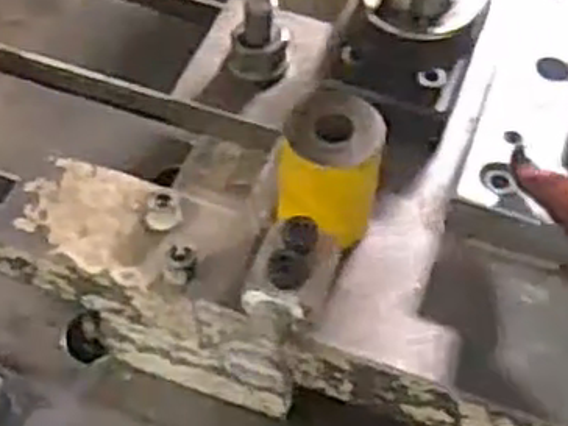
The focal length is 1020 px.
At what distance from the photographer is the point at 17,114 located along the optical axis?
72.2cm

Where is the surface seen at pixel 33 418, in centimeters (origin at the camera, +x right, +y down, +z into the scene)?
(-14.1, 11.6, 58.1)

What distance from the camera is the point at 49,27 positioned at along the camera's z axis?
2.492ft

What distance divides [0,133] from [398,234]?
0.31m

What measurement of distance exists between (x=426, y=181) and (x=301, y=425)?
0.515ft

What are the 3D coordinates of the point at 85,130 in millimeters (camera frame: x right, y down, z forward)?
(-137, -57, 704)

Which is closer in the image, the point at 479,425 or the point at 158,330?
the point at 479,425

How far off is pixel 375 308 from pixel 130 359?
0.517 ft

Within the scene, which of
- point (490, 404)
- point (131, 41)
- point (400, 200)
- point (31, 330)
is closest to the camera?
point (490, 404)

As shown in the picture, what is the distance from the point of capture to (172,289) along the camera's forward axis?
1.755 feet

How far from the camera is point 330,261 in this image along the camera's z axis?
0.51 metres

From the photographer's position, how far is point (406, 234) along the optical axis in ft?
1.78

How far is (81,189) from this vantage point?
0.57 meters

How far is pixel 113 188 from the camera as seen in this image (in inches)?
22.41

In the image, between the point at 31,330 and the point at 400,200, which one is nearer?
the point at 400,200

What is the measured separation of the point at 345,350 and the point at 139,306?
0.12m

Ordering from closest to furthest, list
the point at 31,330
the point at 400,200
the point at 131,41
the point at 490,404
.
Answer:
the point at 490,404 → the point at 400,200 → the point at 31,330 → the point at 131,41

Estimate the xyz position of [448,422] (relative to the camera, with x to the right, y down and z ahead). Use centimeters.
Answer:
(8.3, 10.5, 51.7)

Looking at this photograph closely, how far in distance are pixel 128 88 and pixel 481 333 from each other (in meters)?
0.34

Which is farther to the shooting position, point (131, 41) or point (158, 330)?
point (131, 41)

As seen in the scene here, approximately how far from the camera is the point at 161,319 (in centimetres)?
54.3

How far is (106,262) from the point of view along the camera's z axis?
1.768 feet

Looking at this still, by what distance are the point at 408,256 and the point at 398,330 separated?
0.146ft
